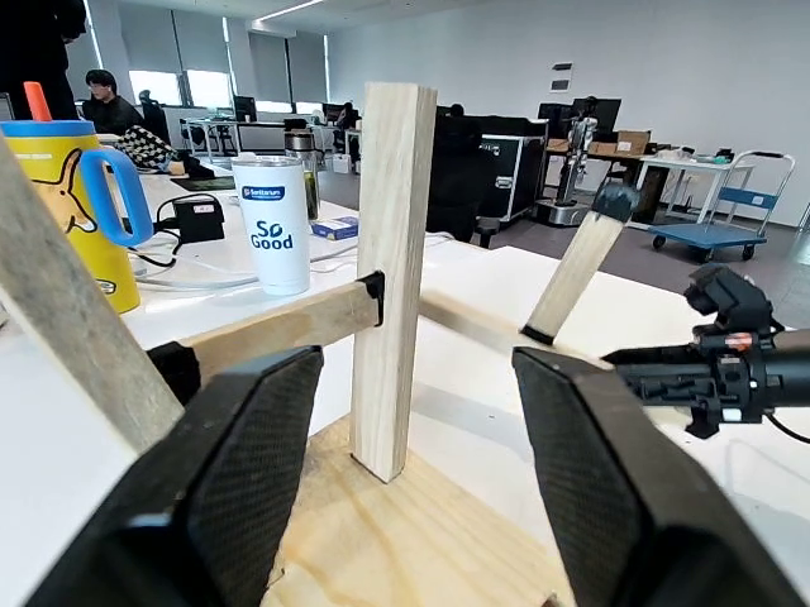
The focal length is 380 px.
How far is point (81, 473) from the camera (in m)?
0.261
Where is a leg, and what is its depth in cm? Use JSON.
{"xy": [400, 144], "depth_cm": 18.5}
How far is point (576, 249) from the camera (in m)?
0.247
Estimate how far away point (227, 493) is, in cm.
5.7
